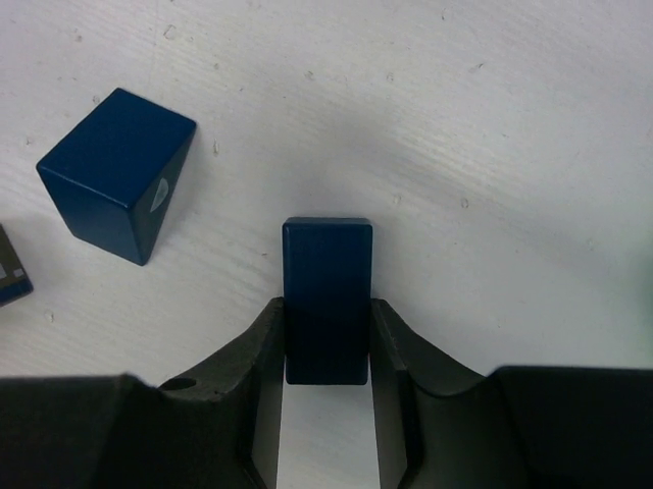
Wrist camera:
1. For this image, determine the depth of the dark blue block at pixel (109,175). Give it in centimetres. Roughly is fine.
12 cm
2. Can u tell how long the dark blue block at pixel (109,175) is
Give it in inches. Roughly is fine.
2 in
